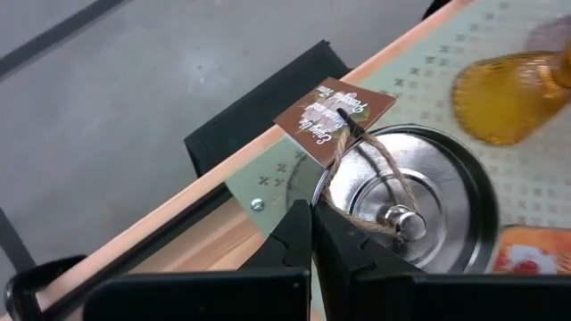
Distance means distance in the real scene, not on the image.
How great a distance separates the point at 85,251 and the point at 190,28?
1.000 meters

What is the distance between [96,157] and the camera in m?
1.153

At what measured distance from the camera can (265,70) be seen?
1.212 meters

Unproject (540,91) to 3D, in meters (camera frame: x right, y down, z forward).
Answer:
(0.187, -0.054, 0.212)

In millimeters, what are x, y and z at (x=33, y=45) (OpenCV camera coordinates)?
(-1082, -505, 1217)

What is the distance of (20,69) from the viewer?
120.0 cm

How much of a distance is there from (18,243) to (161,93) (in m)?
0.788

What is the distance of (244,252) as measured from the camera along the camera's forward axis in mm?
359

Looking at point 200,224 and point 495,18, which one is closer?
point 495,18

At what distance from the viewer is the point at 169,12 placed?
1245 millimetres

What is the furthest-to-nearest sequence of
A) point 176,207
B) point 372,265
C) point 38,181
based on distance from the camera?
point 38,181 → point 176,207 → point 372,265

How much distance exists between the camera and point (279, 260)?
2.48 inches

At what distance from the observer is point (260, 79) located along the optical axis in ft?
3.958

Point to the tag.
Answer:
(332, 118)

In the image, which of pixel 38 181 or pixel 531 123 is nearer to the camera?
pixel 531 123

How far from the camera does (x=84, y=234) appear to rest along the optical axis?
3.655 feet

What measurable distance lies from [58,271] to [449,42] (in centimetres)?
49.2

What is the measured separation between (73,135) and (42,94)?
0.760 ft
